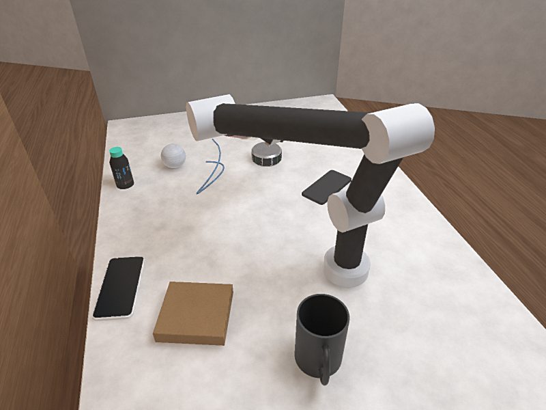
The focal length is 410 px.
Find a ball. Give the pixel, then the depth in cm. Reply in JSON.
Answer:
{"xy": [173, 156], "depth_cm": 108.6}

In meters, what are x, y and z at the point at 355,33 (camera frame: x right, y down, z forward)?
(0.546, -1.136, 2.717)

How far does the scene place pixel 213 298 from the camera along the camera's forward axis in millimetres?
750

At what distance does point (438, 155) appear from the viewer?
239.3cm

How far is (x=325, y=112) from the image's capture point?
23.99 inches

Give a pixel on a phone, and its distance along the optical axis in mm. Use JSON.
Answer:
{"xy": [326, 186], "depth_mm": 1049}

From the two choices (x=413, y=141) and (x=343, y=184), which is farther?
(x=343, y=184)

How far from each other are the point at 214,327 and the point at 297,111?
0.387m

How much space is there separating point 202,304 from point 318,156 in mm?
601

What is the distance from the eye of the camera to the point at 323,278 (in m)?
0.823

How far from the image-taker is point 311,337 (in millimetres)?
598

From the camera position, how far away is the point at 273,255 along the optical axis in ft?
2.865

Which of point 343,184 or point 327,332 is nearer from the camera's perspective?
point 327,332

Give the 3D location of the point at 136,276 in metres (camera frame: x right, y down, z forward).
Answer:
(-0.274, 0.143, 0.818)

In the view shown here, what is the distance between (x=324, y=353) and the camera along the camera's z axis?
0.588 m

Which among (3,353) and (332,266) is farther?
(3,353)

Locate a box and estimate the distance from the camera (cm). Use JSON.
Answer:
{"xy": [194, 313], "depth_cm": 72.5}

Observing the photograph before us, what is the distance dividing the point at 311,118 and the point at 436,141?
7.048 feet

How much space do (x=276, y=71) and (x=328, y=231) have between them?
706 mm

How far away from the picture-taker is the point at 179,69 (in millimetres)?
1310
